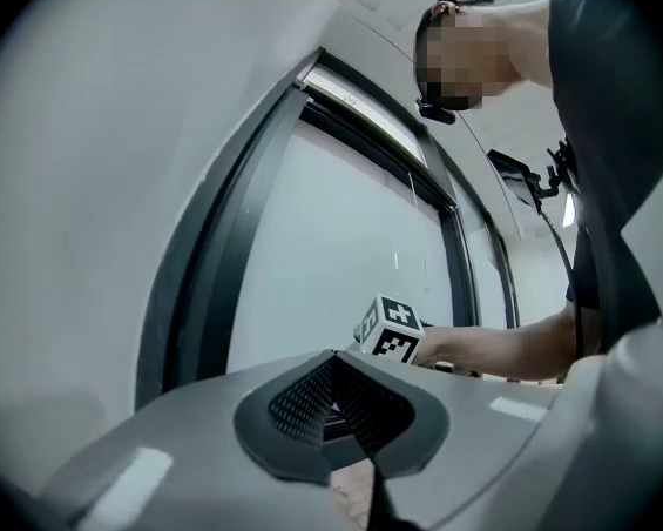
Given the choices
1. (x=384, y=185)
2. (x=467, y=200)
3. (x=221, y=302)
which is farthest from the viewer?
(x=467, y=200)

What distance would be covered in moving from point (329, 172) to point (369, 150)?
198 mm

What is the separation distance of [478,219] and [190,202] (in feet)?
8.71

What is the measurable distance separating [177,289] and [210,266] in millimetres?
53

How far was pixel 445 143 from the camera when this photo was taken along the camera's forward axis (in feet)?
4.20

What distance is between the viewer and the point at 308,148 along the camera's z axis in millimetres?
410

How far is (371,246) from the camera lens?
45.6 centimetres

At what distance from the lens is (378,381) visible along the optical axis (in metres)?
0.07

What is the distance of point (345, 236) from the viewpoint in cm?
41.2

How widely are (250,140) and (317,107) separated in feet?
0.83

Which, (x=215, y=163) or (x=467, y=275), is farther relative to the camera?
(x=467, y=275)

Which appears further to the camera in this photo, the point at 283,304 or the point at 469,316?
the point at 469,316

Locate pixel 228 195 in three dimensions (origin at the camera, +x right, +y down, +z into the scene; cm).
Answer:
(-16.1, -11.0, 24.5)

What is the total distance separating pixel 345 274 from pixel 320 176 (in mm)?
247

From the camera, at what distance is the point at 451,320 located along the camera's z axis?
2.173ft

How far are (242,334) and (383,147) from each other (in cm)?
63.2

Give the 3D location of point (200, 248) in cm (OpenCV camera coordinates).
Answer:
(-17.7, -2.3, 20.8)

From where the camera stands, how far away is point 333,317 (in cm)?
34.6

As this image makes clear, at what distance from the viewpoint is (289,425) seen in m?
0.06

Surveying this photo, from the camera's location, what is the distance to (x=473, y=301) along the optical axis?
0.65 meters

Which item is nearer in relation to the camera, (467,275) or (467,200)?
(467,275)

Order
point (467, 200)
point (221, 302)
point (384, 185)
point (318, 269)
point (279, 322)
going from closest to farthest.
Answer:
point (221, 302), point (279, 322), point (318, 269), point (384, 185), point (467, 200)

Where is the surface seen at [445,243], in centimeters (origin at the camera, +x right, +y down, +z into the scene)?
(54.3, -10.5, 75.8)
